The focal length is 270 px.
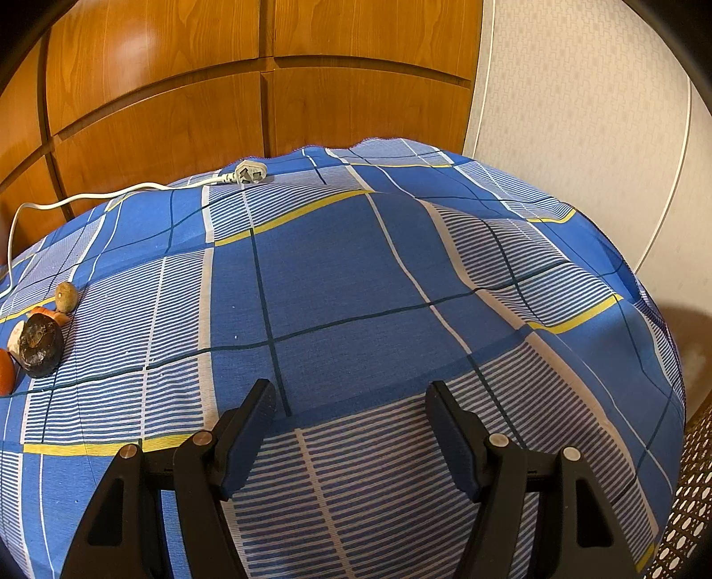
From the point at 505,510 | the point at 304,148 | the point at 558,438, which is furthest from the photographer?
the point at 304,148

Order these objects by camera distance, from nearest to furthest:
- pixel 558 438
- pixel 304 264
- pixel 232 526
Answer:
pixel 232 526 < pixel 558 438 < pixel 304 264

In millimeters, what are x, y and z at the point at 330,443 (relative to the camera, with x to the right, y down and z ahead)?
(-8, 54, 103)

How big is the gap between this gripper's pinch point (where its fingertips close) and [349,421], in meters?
0.022

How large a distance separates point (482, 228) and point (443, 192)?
129mm

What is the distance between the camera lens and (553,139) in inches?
11.22

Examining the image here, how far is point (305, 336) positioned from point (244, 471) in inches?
3.13

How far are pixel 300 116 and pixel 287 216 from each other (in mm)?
261

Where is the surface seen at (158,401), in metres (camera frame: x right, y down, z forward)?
(-0.096, 0.046, 0.106)

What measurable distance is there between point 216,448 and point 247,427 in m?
0.014

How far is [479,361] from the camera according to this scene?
0.133m

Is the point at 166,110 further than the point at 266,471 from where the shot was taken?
Yes

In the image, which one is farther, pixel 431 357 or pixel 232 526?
pixel 431 357

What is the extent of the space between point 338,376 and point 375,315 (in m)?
0.044

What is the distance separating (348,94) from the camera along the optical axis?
33.4cm

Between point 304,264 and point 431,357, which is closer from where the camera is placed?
point 431,357

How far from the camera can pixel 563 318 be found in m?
0.156

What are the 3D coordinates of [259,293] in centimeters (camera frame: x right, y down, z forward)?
(-5.6, -1.1, 16.1)

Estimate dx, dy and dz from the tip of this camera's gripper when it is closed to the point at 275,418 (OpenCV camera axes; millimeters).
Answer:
(-34, 10, -20)

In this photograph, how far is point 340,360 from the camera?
0.434ft

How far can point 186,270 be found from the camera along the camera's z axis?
175 millimetres

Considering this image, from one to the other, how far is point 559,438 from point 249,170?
0.349m

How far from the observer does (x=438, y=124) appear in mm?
423

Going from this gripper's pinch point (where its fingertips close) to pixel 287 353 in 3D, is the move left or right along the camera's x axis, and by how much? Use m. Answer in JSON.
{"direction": "left", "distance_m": 0.033}

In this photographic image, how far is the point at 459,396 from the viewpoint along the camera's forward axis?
0.120 meters

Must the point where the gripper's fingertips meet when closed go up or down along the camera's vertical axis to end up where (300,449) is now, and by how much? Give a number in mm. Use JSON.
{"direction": "down", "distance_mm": 20}

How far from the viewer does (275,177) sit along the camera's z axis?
297mm
